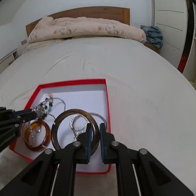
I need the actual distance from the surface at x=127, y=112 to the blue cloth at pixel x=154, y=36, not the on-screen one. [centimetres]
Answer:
144.0
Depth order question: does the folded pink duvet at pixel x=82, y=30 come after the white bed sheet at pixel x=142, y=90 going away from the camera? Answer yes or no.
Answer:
yes
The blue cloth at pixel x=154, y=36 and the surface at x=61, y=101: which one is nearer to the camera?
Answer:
surface at x=61, y=101
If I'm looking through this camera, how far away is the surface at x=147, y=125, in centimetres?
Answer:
18.1
